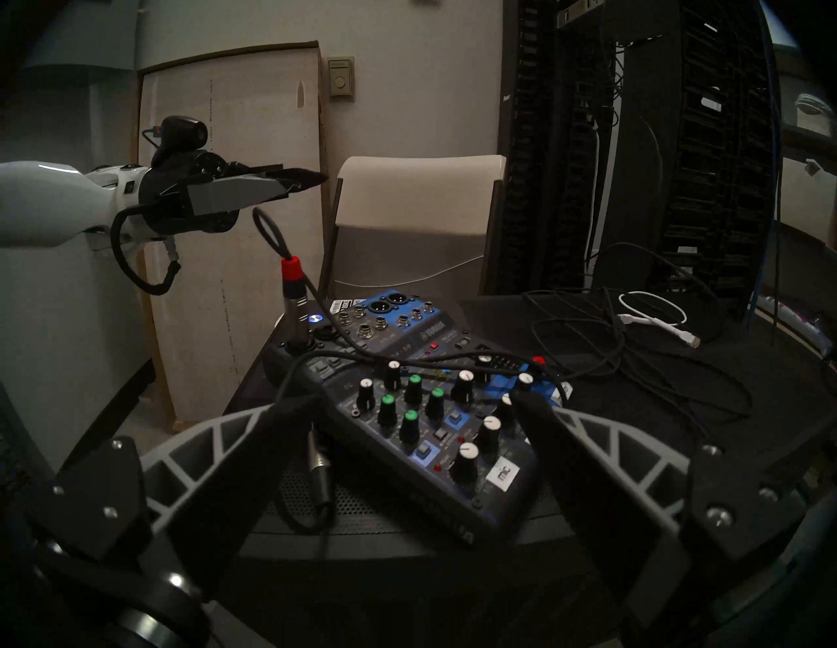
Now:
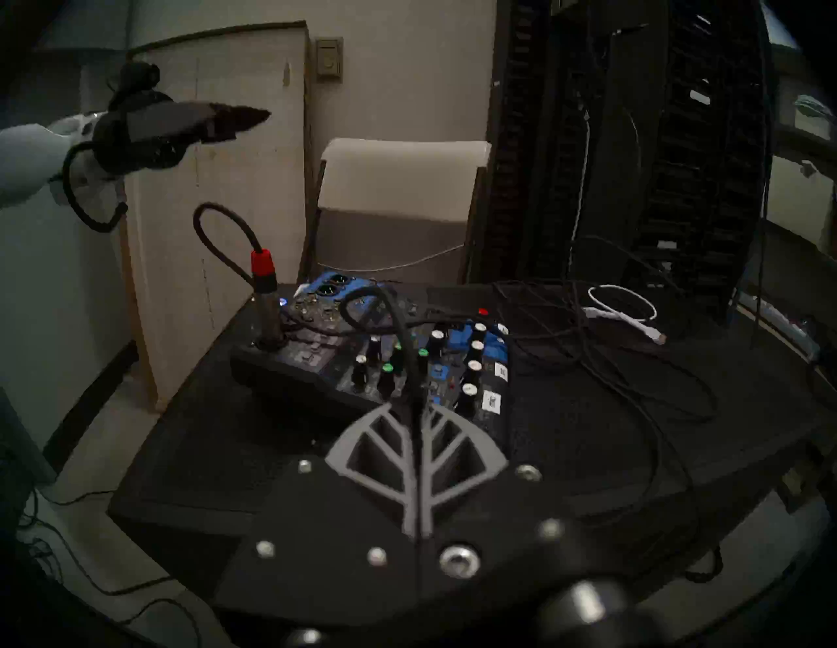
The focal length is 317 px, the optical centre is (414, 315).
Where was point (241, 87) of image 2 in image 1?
[256, 108]
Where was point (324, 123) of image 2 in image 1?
[339, 142]
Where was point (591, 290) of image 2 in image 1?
[622, 297]
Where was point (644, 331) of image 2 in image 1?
[679, 335]
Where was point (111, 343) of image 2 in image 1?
[128, 363]
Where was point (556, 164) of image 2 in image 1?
[568, 174]
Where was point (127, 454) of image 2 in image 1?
hidden
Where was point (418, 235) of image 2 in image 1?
[432, 249]
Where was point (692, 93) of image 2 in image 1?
[704, 100]
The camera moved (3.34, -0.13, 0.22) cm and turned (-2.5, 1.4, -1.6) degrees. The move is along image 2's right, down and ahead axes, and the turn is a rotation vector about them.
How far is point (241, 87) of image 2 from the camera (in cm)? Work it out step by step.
In image 1: (256, 108)
Lens distortion: too large to triangulate
Depth by eye ~ 82.7 cm
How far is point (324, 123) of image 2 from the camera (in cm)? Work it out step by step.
In image 1: (339, 142)
Lens distortion: too large to triangulate
Depth by eye ~ 99.1 cm
